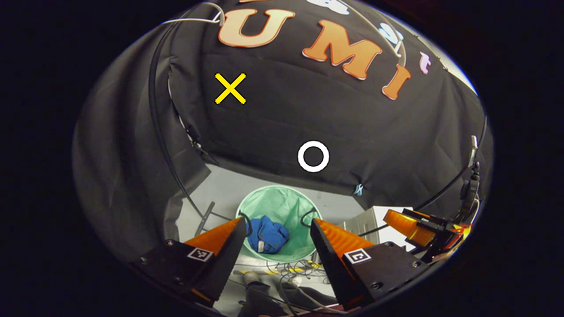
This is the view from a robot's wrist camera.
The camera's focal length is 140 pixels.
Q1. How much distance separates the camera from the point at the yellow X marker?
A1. 564 mm

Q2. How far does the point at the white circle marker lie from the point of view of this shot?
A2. 938 mm

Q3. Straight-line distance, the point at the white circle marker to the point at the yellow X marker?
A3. 699 mm

